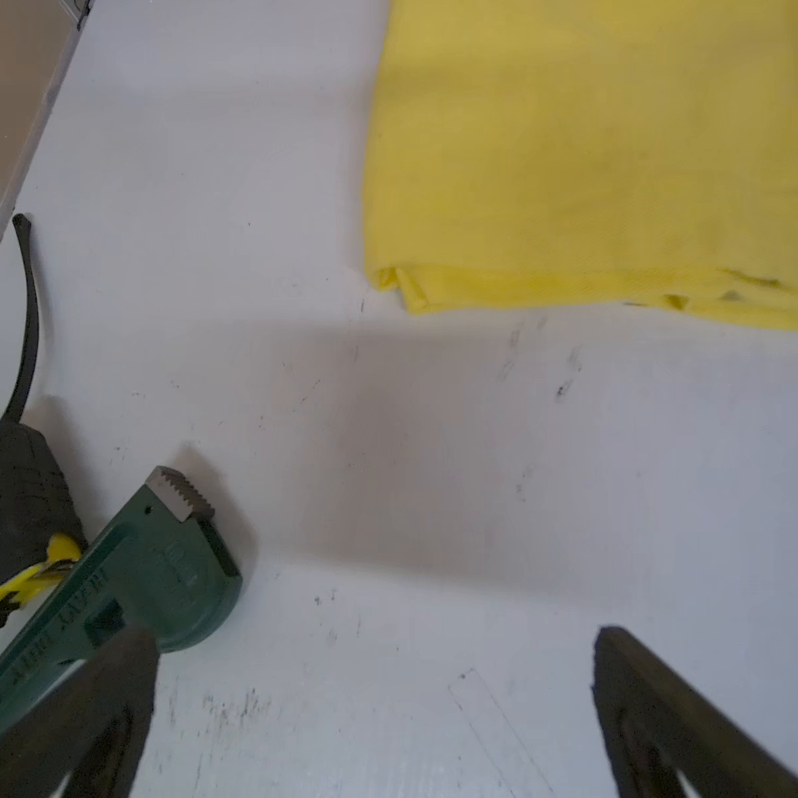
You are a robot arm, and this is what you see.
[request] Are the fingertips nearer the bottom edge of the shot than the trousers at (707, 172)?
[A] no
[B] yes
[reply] B
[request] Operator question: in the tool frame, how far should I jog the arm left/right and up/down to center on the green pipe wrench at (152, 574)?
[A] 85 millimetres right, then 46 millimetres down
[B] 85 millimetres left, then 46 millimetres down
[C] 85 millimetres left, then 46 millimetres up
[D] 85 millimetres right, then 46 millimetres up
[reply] B
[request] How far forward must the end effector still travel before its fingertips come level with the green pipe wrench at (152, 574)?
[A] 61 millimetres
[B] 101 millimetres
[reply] A
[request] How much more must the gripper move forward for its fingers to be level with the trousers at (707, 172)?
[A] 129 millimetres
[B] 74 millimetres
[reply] A
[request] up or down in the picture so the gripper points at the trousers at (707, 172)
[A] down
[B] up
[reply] B
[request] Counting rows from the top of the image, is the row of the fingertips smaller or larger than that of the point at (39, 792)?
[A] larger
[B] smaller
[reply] B
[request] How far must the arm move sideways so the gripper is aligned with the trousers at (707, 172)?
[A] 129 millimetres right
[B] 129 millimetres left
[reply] A
